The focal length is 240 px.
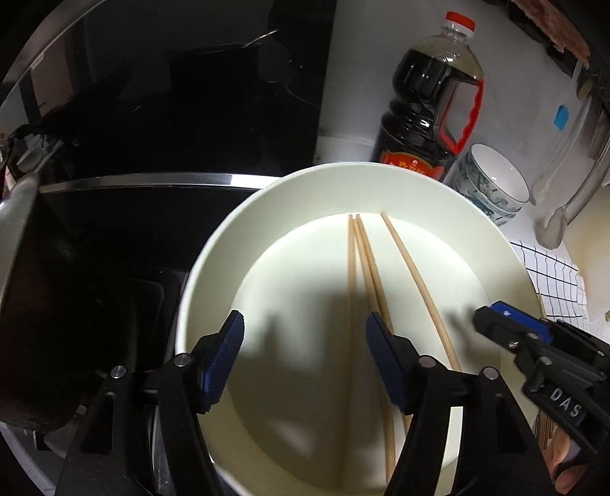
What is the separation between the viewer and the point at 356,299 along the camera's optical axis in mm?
183

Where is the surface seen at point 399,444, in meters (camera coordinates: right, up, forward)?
(0.069, -0.139, 0.120)

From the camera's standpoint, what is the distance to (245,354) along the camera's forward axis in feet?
0.497

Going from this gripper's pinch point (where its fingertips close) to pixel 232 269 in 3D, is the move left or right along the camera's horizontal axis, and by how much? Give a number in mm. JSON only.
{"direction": "left", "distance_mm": 52}

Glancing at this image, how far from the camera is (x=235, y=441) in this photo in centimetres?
9.9

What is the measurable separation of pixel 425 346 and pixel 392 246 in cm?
9.9

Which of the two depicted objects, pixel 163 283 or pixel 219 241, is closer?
pixel 219 241

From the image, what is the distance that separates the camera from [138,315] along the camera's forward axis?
13.7cm

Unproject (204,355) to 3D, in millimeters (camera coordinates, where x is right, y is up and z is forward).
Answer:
(-38, -37, 76)

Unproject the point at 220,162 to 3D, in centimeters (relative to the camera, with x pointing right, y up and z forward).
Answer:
(-10.5, 11.5, 26.1)

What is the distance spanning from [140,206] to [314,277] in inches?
9.66

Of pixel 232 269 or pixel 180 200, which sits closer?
pixel 232 269

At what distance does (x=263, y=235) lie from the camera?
0.185 m

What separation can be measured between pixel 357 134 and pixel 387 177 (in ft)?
0.466

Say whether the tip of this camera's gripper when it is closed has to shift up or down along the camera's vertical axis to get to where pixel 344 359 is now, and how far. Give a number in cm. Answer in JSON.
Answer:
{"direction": "down", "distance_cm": 4.1}

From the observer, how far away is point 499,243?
0.567ft

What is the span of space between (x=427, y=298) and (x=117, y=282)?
266 millimetres

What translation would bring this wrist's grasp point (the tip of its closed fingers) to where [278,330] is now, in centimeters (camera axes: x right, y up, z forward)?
(-1.9, -2.0, 3.4)

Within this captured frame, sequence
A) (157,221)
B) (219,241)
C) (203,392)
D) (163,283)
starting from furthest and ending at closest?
(157,221)
(163,283)
(219,241)
(203,392)

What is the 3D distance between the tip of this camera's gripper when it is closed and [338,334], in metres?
0.051

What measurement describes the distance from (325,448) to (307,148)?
0.912ft

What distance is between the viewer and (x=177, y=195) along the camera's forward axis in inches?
10.28

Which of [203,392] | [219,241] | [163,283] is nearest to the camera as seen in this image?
[203,392]

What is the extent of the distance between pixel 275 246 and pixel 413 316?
13.4 centimetres

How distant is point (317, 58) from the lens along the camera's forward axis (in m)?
0.156

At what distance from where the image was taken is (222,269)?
14.7cm

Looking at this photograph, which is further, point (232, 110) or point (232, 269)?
point (232, 110)
